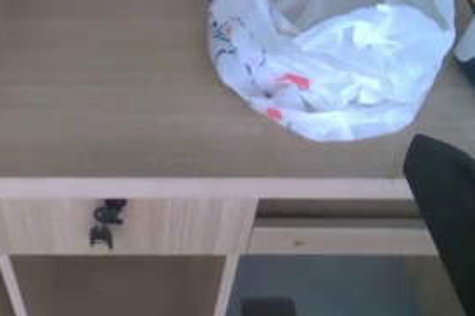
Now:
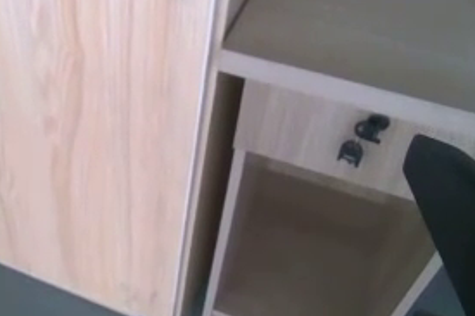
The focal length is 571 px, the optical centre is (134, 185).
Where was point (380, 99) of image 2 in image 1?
[106, 186]
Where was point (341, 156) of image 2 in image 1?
[93, 241]
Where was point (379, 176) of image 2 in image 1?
[139, 246]
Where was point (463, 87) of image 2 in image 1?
[180, 147]
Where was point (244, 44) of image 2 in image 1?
out of view
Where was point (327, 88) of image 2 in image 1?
[50, 188]
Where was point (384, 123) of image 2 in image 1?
[120, 204]
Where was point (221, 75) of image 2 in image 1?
out of view
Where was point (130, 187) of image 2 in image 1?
out of view
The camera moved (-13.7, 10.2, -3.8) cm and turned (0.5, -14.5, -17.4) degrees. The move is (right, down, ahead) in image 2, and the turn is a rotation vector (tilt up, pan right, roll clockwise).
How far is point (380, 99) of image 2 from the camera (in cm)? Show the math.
Same point in image 1: (106, 186)
Lens distortion: small
Without the rotation = (106, 186) rotated by (-0.5, 14.5, 17.4) degrees = (250, 205)
Parallax in x = 250 − 380 = -130 px
Pixels from centre = 250 − 134 = 116 px
Depth = (focal length × move right − pixels from centre × move ahead) ÷ parallax = (571 × (-13.7) − 116 × (-3.8)) ÷ (-130) = (-7822.7 − (-440.8)) ÷ (-130) = -7381.9 ÷ (-130) = 56.8 cm
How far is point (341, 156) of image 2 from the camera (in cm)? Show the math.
Same point in image 1: (93, 241)
Lens distortion: small
Without the rotation = (93, 241) rotated by (-0.5, 14.5, 17.4) degrees = (221, 254)
Parallax in x = 221 − 341 = -120 px
Pixels from centre = 221 − 134 = 87 px
Depth = (focal length × move right − pixels from centre × move ahead) ÷ parallax = (571 × (-13.7) − 87 × (-3.8)) ÷ (-120) = (-7822.7 − (-330.6)) ÷ (-120) = -7492.1 ÷ (-120) = 62.4 cm
